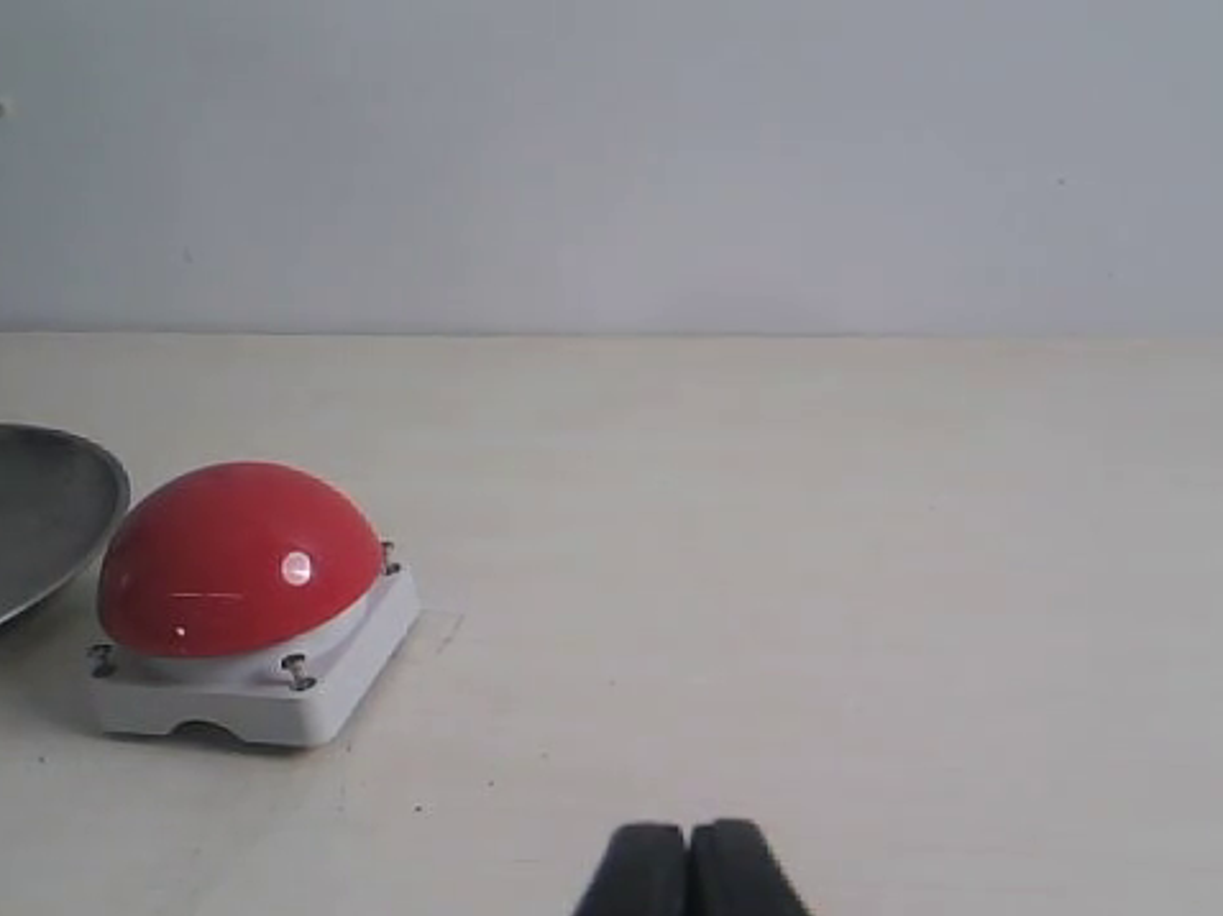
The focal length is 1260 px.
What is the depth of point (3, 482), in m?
0.566
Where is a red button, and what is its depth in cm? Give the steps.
Pixel: (244, 556)
Endpoints: (99, 591), (367, 524)
Span in the image = √((367 - 99)² + (591 - 524)²) = 276 px
True span ≈ 8.6 cm
Distance from the camera = focal length × true span / span in the image = 1260 × 8.6 / 276 = 39.3 cm
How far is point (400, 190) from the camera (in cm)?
66.7
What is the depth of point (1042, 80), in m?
0.600
